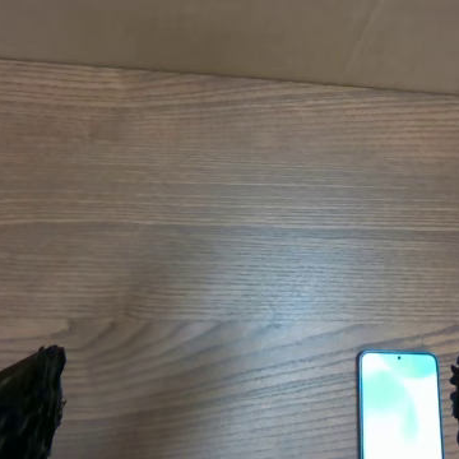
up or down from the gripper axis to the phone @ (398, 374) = down
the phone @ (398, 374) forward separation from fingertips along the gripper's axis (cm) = 21.1
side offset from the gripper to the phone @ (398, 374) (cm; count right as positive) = 12.5
